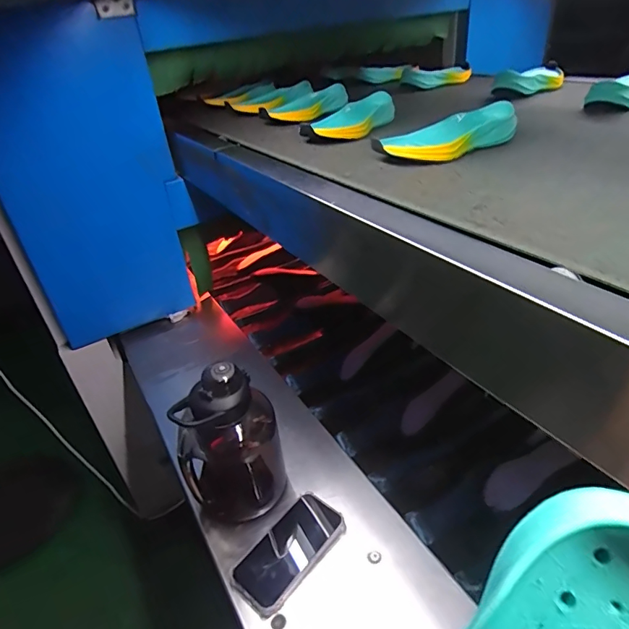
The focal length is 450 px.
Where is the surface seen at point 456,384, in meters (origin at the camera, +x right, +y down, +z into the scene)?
(0.254, 0.126, 0.812)

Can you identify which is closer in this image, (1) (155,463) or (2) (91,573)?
(1) (155,463)

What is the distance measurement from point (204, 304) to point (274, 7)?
669 mm

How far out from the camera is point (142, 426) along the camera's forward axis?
4.026 feet

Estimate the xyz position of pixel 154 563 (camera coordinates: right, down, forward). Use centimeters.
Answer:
(-59.7, 92.8, 169.4)

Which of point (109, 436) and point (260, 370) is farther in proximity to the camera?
point (109, 436)

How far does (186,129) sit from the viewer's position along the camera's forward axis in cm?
102.1

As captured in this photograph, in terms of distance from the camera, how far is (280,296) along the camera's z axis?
4.182ft

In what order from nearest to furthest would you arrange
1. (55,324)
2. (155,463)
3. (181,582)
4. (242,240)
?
(55,324) → (155,463) → (242,240) → (181,582)

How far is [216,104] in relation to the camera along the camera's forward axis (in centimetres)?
102.2

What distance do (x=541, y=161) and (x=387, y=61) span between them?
854 millimetres

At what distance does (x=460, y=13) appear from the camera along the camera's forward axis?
3.771 ft

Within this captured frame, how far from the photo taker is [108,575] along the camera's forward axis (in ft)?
5.549

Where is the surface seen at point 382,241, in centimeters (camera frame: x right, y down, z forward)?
(15.8, -16.8, 105.3)

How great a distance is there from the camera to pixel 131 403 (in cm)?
117.4

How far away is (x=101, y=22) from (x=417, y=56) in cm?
83.9

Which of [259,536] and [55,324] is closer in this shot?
[259,536]

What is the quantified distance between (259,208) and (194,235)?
43.0 centimetres

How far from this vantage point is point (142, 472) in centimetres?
130.3

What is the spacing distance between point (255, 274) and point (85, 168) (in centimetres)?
48.4

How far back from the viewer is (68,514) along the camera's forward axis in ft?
5.712

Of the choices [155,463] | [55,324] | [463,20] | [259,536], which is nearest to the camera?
[259,536]

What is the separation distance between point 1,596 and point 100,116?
5.709 ft
